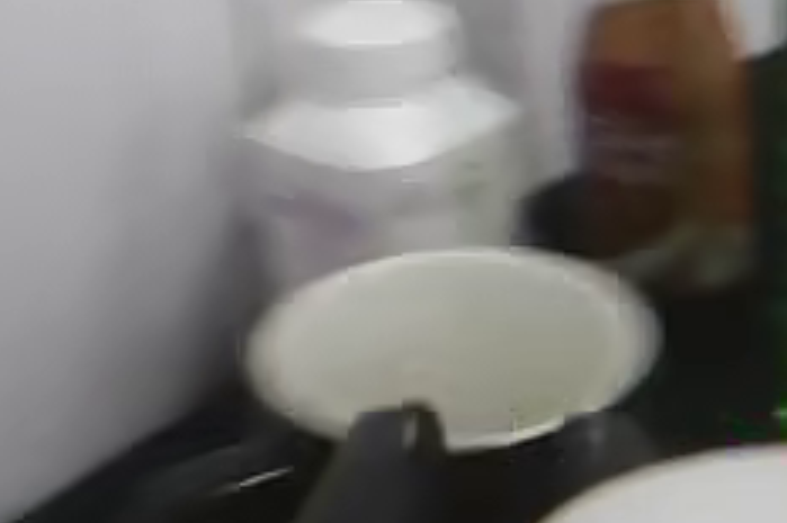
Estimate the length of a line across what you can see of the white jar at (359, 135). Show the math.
Actual span ≈ 7.2 cm
Opposite edges: (248, 159), (509, 103)
Apparent span = √((509 − 248)² + (159 − 103)²) = 267 px
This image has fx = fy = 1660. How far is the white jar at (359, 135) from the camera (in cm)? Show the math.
Depth = focal length × actual span ÷ apparent span = 1660 × 7.2 ÷ 267 = 44.8 cm
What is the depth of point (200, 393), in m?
0.493
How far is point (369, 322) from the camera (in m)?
0.375
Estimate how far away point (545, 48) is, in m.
0.612
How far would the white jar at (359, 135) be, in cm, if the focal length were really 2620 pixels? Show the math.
Depth = focal length × actual span ÷ apparent span = 2620 × 7.2 ÷ 267 = 70.7 cm
